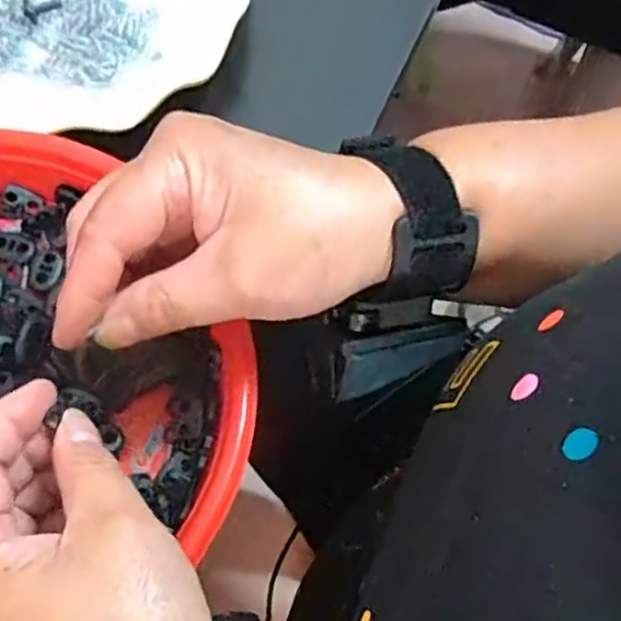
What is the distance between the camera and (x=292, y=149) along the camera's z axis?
10.63 inches

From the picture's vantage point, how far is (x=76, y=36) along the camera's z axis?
0.39m

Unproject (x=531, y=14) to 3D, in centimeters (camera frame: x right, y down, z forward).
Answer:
(27.8, -36.2, 104.8)

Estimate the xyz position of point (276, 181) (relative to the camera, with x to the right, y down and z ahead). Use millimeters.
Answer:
(-13, -40, 258)

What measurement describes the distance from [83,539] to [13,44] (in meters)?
0.28

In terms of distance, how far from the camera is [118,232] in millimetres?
250

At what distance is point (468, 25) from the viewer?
1311 millimetres

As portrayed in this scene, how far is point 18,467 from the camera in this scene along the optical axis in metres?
0.24

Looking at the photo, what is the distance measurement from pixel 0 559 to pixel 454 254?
18.8cm

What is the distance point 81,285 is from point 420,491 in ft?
0.45

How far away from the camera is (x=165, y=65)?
0.39m

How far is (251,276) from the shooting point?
0.25 m

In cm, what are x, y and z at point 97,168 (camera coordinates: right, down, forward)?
(-9.8, -6.0, 34.5)

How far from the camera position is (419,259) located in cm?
27.6

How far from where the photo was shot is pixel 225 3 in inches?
15.68
